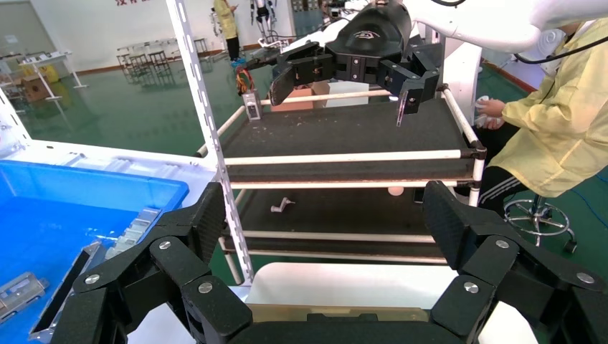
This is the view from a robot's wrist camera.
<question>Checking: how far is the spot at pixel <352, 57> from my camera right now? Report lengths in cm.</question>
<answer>30.6 cm.</answer>
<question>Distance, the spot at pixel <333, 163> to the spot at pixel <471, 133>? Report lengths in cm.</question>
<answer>52.3 cm.</answer>
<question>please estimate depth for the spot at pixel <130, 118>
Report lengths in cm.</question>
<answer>411.4 cm.</answer>
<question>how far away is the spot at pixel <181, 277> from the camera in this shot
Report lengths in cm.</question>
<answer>9.0 cm.</answer>
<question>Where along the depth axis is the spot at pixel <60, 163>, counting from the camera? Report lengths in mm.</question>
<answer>671 mm.</answer>
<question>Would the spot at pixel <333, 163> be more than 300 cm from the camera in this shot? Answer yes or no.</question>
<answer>No.</answer>
